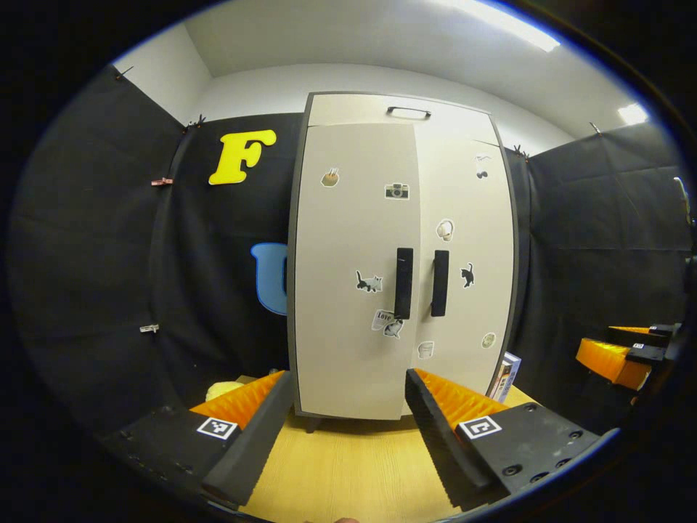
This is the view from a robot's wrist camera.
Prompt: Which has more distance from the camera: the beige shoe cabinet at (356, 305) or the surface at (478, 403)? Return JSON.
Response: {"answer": "beige shoe cabinet at (356, 305)"}

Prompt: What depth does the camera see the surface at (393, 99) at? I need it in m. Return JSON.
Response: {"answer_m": 0.511}

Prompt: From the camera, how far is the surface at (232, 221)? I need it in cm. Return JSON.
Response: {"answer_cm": 86.0}

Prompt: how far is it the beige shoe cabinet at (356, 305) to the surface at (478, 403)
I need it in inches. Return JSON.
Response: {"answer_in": 13.8}

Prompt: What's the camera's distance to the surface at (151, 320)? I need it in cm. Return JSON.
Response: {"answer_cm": 67.5}

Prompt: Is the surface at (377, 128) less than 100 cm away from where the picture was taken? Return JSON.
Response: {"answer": true}

